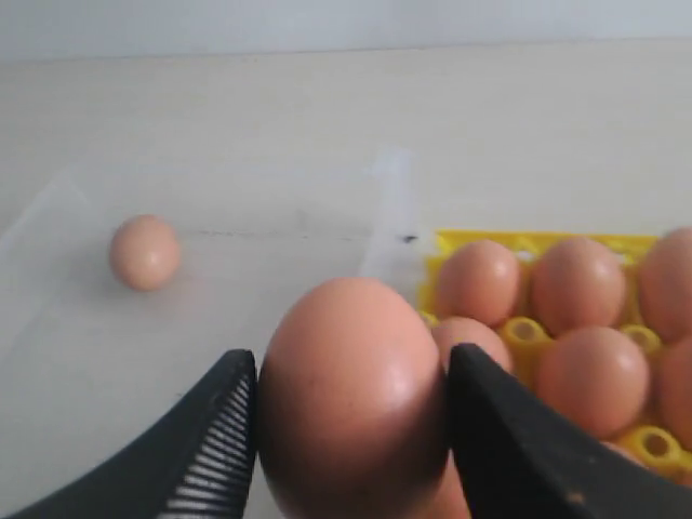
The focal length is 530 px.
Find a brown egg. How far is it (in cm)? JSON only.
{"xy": [351, 435], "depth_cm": 9.2}
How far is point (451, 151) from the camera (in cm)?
41.5
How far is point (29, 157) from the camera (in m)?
0.502
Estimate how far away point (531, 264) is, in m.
0.262
